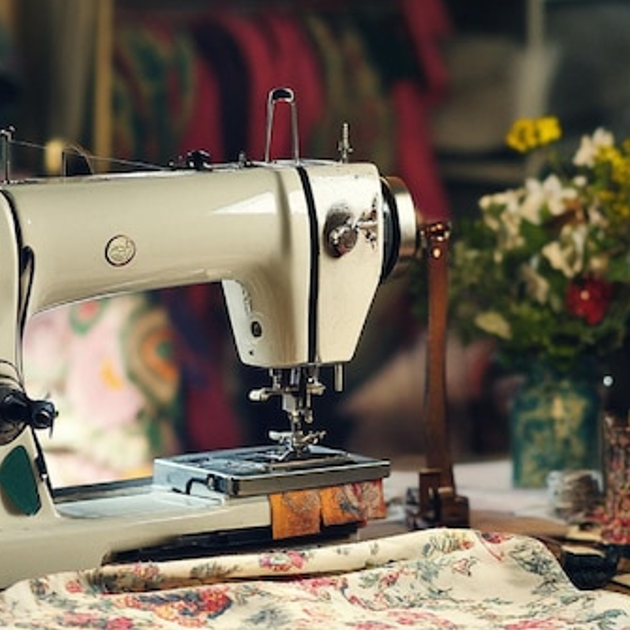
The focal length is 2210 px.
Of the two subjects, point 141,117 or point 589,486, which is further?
point 141,117

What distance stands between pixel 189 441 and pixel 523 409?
1596mm

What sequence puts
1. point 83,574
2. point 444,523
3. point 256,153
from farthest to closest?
point 256,153
point 444,523
point 83,574

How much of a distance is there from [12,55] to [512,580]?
2.39 meters

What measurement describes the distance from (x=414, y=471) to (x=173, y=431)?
4.13 feet

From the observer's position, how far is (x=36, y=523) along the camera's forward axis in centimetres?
220

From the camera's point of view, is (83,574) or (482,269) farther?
(482,269)

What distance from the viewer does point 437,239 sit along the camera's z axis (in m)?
2.57

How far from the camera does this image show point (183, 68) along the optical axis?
446 cm

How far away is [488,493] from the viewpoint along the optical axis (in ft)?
9.17

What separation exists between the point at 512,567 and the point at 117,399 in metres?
1.84

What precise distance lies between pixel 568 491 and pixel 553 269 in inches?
11.9

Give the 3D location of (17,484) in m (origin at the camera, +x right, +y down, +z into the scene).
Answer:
(-0.30, 0.17, 2.20)

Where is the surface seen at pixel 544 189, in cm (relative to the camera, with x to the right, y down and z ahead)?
(29, -16, 279)

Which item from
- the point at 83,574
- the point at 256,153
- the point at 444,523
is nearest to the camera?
the point at 83,574

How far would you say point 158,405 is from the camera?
409 centimetres

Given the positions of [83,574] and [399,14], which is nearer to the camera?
[83,574]

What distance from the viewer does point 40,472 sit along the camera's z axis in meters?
2.23

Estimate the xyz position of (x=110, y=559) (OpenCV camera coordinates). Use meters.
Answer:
(-0.21, 0.25, 2.23)

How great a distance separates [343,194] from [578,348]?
50 centimetres

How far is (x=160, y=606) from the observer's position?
6.76 ft

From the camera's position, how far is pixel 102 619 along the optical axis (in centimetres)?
201

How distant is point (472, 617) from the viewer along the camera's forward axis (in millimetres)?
2080
